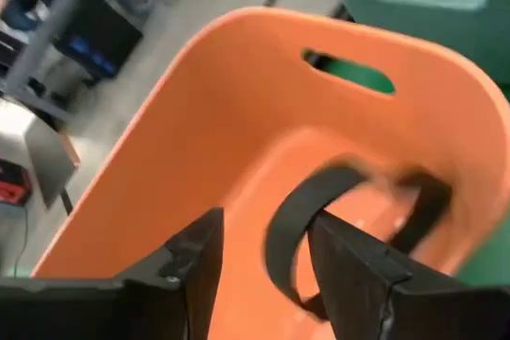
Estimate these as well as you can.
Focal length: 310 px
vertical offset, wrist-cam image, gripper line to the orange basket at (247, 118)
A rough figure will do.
up by 12 mm
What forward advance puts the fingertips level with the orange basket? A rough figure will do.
about 154 mm
